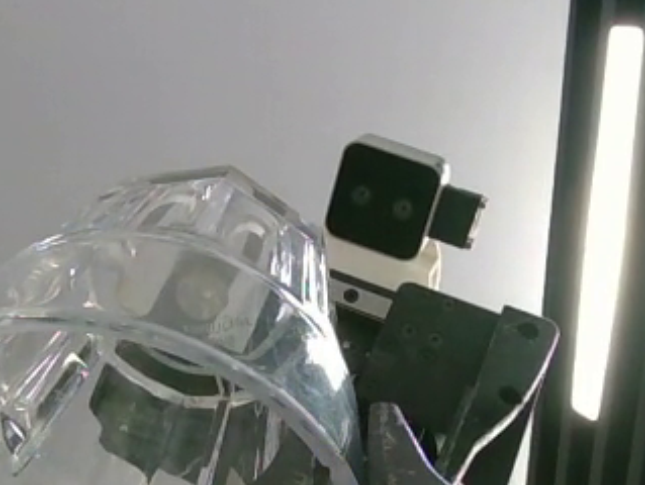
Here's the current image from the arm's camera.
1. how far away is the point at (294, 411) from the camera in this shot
4.3 inches
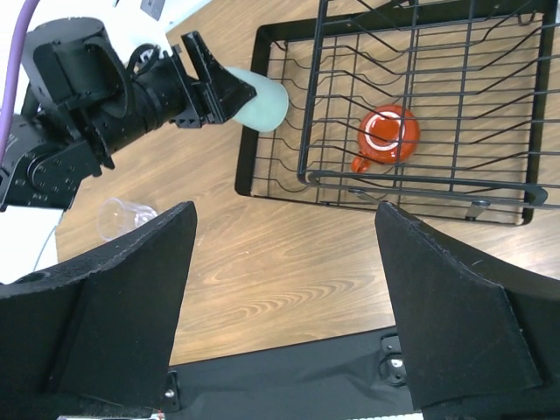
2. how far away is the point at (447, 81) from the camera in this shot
19.6 inches
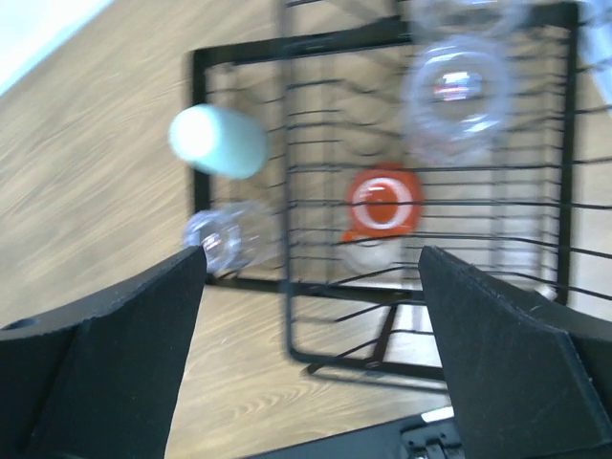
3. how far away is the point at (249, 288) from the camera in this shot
19.4 inches
